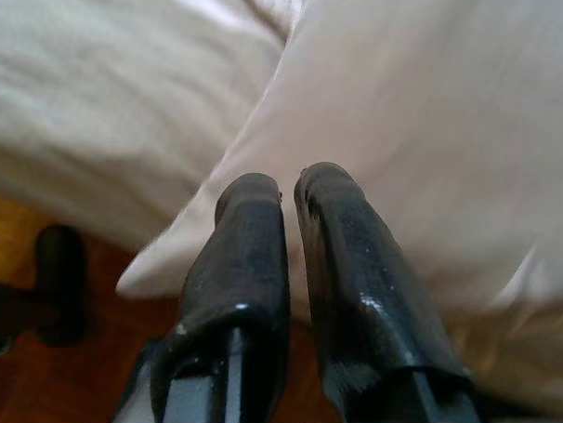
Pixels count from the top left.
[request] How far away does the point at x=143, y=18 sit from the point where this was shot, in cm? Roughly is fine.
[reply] Approx. 19 centimeters
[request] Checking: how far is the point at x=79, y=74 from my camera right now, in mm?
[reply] Approx. 193 millimeters
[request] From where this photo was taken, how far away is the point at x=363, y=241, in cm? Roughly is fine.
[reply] Approx. 6 centimeters
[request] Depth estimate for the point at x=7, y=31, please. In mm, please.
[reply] Approx. 194 millimeters
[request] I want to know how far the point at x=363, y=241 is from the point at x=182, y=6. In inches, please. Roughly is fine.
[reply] Approx. 7 inches
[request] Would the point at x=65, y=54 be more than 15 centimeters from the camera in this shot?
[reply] Yes
